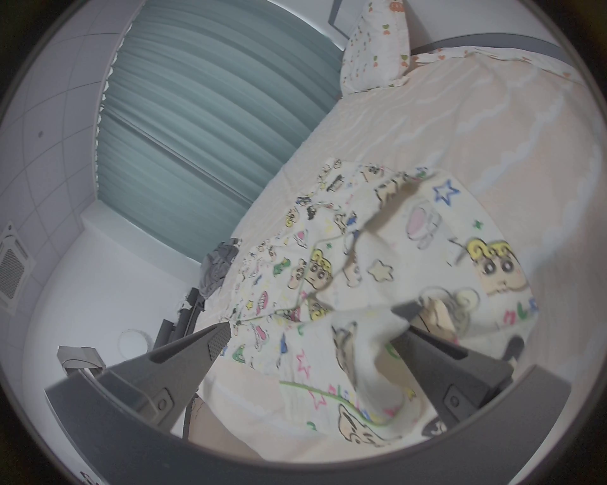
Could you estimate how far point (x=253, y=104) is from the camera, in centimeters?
Somewhere near 110.0 centimeters.
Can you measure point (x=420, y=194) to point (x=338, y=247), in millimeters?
That's roughly 109 millimeters.
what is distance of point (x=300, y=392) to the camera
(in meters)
0.124 meters from the camera.
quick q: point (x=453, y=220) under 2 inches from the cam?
No.
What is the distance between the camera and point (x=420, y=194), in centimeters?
13.9 centimeters, roughly.
